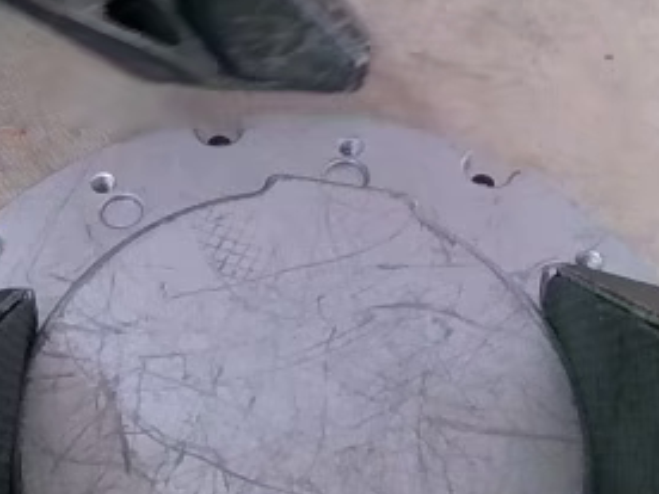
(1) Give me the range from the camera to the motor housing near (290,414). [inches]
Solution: 3.7 in.
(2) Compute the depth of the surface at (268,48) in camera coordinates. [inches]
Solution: 4.7 in.
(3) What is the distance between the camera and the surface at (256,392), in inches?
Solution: 3.7 in.
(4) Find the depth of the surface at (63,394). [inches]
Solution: 3.7 in.
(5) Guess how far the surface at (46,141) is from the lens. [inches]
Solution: 6.0 in.
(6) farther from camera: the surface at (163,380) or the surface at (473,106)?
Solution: The surface at (473,106).
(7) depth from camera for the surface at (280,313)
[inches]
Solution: 4.0 in.
